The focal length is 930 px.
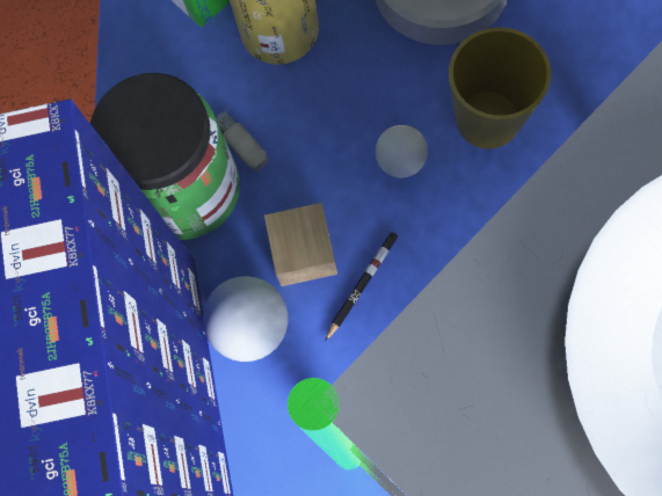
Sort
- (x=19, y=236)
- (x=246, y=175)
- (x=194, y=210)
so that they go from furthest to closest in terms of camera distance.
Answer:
(x=246, y=175), (x=194, y=210), (x=19, y=236)

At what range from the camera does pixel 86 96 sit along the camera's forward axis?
1.776 m

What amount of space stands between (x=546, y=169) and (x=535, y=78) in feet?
1.043

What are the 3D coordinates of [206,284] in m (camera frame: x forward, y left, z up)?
(0.707, 0.095, -0.028)

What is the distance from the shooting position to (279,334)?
653 mm

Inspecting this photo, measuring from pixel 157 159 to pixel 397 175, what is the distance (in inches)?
7.48

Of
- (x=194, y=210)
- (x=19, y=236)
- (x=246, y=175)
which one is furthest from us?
(x=246, y=175)

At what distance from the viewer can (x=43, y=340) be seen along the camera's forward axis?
15.91 inches

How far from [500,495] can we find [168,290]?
295 mm

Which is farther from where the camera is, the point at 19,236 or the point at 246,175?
the point at 246,175

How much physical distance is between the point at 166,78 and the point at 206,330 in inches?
6.97

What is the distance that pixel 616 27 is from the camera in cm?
74.5

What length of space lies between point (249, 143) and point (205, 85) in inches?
2.80

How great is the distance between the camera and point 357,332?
0.690 meters

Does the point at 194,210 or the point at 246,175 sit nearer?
the point at 194,210

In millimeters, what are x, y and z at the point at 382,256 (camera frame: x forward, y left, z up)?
(698, -38, -7)

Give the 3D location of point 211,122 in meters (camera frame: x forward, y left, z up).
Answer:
(0.628, 0.081, 0.085)

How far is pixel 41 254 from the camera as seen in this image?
415 millimetres

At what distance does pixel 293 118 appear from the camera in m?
0.741

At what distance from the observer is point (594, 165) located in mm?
377

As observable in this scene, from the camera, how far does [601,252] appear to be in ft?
1.140

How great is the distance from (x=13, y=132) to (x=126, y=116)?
185 mm
